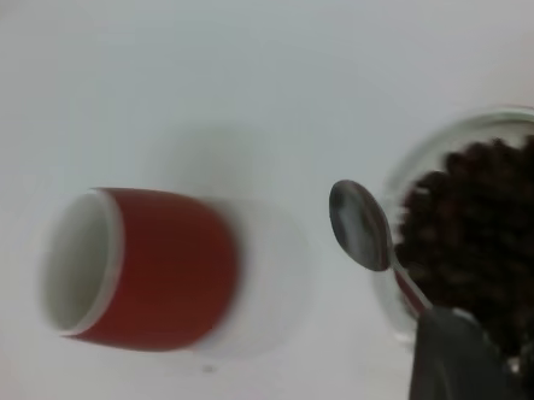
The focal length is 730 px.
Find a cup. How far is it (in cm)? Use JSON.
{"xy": [141, 269], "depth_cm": 36.8}
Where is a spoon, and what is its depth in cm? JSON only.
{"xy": [358, 218], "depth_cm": 21.1}
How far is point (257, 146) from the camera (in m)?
0.43
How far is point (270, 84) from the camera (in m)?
0.43
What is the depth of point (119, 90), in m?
0.55
